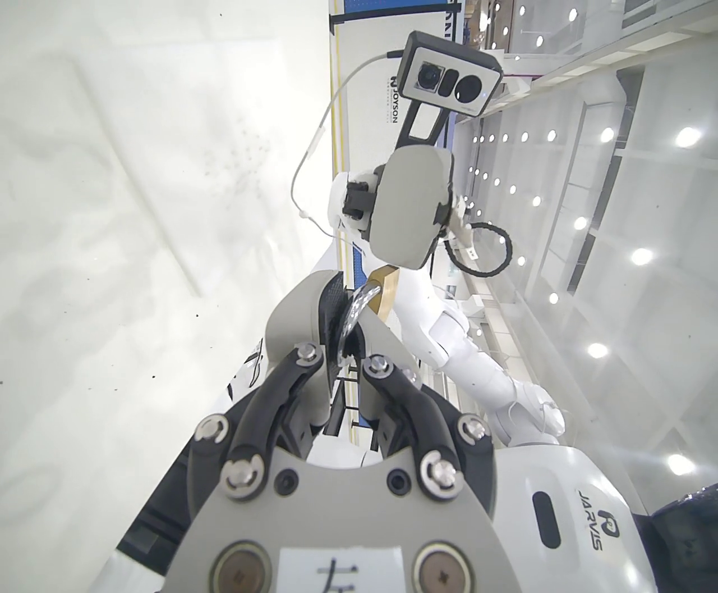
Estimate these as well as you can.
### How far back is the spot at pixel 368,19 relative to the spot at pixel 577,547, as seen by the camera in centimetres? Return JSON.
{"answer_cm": 197.9}

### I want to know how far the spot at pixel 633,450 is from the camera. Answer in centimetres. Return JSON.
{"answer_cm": 373.3}

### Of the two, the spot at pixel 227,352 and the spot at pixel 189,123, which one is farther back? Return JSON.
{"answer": "spot at pixel 227,352"}

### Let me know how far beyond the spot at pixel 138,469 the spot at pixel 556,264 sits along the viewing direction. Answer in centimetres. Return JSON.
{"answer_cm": 481.1}

